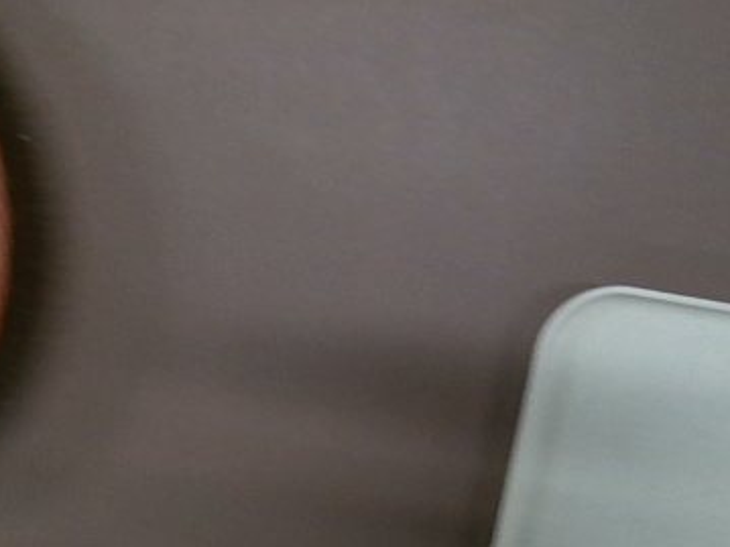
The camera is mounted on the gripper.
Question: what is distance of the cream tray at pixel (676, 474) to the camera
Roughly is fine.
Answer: roughly 14 inches

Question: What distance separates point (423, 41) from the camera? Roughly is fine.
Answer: roughly 14 inches

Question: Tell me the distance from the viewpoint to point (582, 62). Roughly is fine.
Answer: roughly 14 inches

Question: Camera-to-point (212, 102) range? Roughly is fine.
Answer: roughly 15 inches

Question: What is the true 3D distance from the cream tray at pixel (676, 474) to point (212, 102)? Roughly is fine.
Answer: roughly 11 inches

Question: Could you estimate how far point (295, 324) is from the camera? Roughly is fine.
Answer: roughly 15 inches

